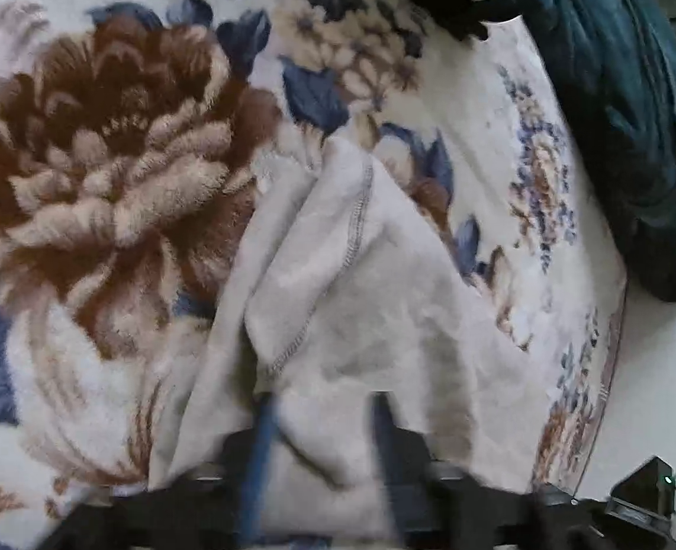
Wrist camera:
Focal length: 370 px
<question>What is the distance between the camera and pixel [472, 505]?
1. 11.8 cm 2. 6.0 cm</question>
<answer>2.</answer>
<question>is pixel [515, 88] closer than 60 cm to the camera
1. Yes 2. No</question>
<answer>1.</answer>
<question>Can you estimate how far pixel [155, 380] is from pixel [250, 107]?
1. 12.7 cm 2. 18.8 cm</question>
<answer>1.</answer>
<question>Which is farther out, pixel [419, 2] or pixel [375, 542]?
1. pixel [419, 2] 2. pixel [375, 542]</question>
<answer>1.</answer>
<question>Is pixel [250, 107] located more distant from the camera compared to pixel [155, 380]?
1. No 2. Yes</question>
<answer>2.</answer>
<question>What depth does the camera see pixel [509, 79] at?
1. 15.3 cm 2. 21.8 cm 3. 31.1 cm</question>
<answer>3.</answer>
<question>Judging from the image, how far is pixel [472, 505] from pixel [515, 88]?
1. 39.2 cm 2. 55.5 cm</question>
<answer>1.</answer>
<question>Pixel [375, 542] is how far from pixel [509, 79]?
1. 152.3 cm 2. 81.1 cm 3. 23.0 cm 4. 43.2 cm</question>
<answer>4.</answer>
